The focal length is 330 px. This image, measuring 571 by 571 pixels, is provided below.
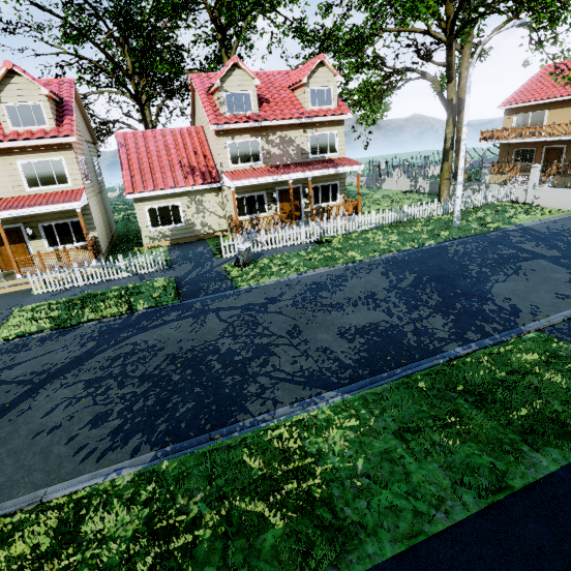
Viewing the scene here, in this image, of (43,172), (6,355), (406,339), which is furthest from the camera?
(43,172)

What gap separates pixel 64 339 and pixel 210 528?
8.33 m

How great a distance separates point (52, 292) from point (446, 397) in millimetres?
15384

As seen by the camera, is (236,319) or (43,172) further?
(43,172)

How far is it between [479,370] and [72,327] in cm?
1206

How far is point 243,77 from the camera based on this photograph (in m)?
17.2

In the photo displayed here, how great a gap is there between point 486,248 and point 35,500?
16809 mm

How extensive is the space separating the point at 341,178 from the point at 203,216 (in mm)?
9184

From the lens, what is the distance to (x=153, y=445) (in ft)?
20.6

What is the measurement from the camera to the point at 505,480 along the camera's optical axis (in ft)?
16.8

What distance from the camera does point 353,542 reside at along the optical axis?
448 cm

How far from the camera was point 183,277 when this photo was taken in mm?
14420

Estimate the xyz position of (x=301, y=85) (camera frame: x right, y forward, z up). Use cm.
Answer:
(89, 1875, 1163)

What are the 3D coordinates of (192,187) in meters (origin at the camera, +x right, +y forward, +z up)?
(-5.33, 18.47, 5.62)

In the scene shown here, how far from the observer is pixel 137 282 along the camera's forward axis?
46.1 ft

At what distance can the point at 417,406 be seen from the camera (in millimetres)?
6668

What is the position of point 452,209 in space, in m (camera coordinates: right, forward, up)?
(10.41, 21.07, 4.82)

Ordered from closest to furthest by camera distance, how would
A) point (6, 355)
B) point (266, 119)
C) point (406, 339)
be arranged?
1. point (406, 339)
2. point (6, 355)
3. point (266, 119)

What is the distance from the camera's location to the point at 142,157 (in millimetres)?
18550

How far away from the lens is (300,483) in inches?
208

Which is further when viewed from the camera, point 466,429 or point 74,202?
point 74,202

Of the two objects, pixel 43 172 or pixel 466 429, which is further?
pixel 43 172

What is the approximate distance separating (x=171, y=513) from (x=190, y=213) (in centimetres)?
1676
